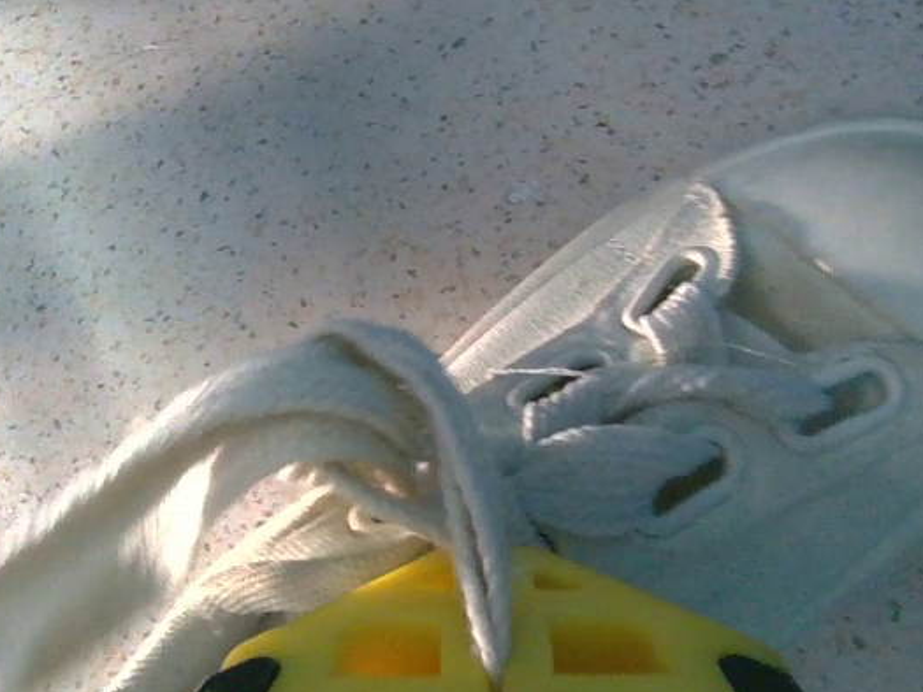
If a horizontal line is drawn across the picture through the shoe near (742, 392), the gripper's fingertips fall below it.
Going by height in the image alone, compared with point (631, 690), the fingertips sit higher.
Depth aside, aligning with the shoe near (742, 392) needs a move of 4 centimetres to the right and 1 centimetre up.
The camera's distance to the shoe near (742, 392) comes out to 11 centimetres.
